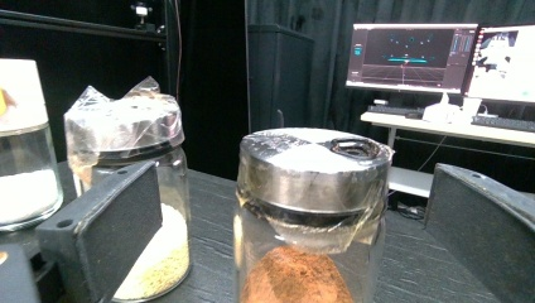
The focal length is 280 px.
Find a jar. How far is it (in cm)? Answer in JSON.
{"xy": [30, 184], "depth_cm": 21.1}
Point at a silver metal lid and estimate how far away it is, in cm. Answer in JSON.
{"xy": [314, 169], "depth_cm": 7.7}
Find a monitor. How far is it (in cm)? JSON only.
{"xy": [408, 57], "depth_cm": 149.5}
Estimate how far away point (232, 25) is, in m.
1.273
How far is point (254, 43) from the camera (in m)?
1.459
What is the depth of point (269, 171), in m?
0.082
